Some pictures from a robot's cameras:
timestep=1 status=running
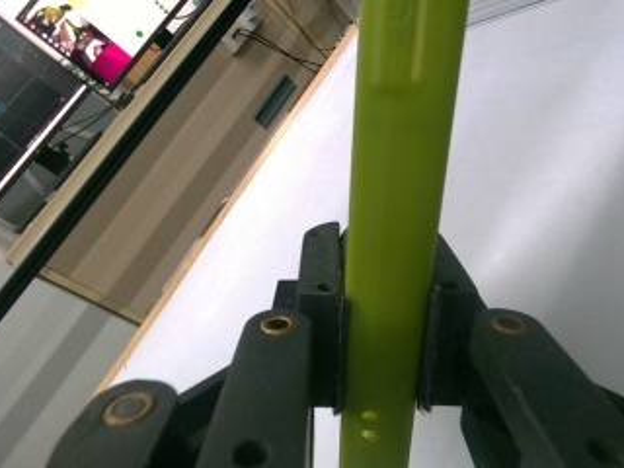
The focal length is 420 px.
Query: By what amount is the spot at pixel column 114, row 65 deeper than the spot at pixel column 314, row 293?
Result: about 156.1 cm
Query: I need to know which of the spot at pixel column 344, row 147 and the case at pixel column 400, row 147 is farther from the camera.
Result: the spot at pixel column 344, row 147
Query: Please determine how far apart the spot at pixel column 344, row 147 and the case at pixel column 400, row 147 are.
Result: about 28.1 cm
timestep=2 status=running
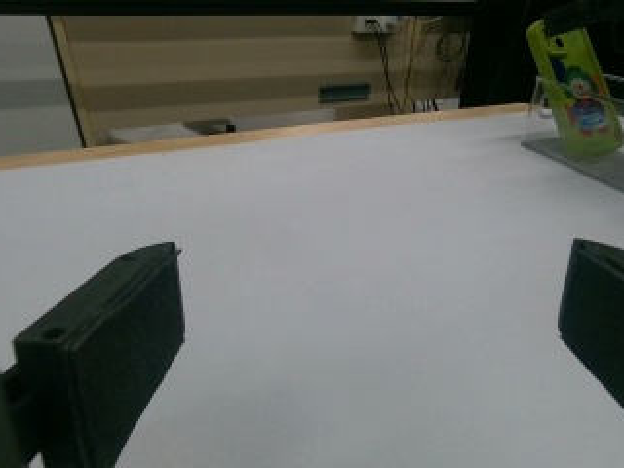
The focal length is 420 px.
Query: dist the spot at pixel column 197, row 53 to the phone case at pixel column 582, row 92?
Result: about 122.1 cm
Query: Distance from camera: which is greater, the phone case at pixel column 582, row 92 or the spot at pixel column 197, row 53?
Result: the spot at pixel column 197, row 53
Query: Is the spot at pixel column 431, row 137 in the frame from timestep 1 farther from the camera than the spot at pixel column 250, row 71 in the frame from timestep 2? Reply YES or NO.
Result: NO
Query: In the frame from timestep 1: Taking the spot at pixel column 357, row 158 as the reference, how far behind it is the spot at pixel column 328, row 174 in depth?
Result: about 26.3 cm
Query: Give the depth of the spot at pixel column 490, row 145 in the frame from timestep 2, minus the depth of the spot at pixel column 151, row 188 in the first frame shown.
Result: -93.7 cm
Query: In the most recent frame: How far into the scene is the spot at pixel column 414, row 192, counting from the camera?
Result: about 35.9 cm
